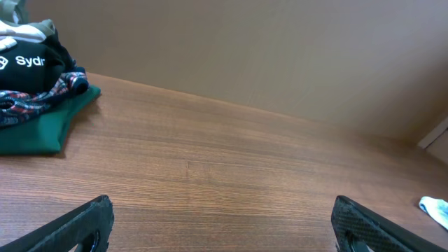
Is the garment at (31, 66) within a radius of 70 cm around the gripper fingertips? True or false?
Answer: true
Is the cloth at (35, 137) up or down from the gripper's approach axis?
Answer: down
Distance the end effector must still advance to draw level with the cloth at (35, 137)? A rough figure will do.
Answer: 18 cm
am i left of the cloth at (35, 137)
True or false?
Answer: false
